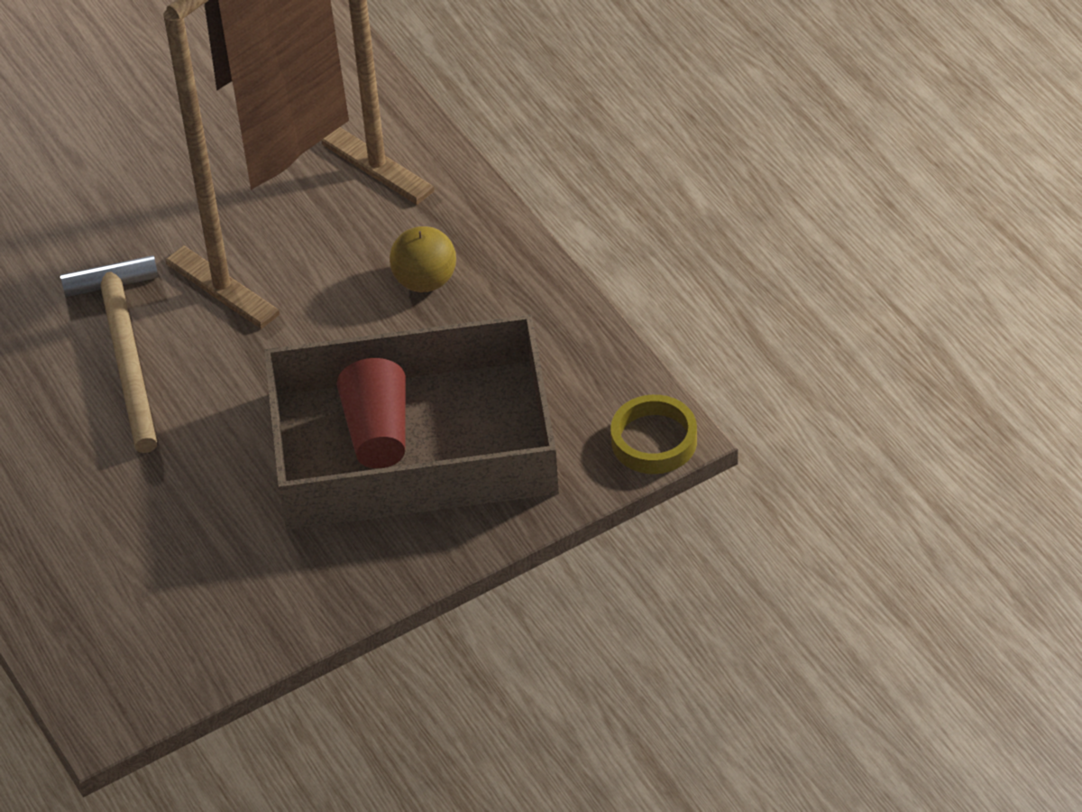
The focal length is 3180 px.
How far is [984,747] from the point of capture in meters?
4.02

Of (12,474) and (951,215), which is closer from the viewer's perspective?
(12,474)

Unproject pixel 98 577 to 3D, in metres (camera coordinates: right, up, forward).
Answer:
(-0.477, -0.185, 3.426)

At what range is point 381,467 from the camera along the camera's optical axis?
348.8 cm

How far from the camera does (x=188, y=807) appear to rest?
401.3 cm

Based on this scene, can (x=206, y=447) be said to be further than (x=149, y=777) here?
No

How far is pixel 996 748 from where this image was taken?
158.04 inches

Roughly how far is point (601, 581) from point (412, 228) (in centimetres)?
74.7

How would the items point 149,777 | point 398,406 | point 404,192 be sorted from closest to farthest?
1. point 398,406
2. point 404,192
3. point 149,777

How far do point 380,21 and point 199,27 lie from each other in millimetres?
986

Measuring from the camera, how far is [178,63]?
3409mm

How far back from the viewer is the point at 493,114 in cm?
480.7

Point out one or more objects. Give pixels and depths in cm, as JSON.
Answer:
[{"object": "hammer", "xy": [122, 335], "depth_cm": 362.2}, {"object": "cup", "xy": [375, 410], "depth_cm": 346.8}]

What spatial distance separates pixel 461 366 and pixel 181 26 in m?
0.51

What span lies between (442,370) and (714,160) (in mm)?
1236

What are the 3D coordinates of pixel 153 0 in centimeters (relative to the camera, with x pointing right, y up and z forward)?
(-49.1, 51.4, 403.0)

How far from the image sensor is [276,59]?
11.551ft

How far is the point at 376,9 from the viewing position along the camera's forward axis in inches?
195.78
